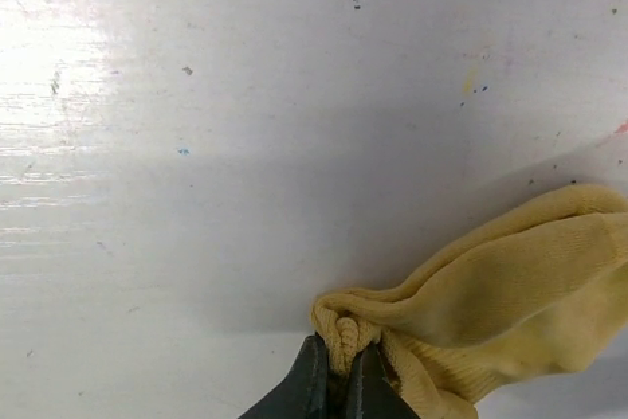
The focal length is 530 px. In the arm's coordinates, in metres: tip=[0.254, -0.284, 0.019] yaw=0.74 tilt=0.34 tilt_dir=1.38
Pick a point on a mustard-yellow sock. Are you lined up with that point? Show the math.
Mustard-yellow sock: pixel (532, 300)
Spot straight below the gripper: (338, 322)
Gap right in the picture ≈ 0.043 m
Gap up in the picture ≈ 0.025 m
Picture right, in the arm's axes = (cos(yaw), sin(yaw)) = (cos(0.74), sin(0.74)) = (0.738, 0.674)
Picture up, in the arm's axes = (-sin(yaw), cos(yaw)) = (-0.674, 0.738)
Move = gap right × picture right + gap up × picture up = 0.043 × (0.738, 0.674) + 0.025 × (-0.674, 0.738) = (0.015, 0.047) m
Target = tip + move = (0.254, -0.284) + (0.015, 0.047) = (0.269, -0.237) m
Distance to move = √(0.015² + 0.047²) = 0.049 m
Lined up (within 0.02 m)? 0.049 ≥ 0.02, so no
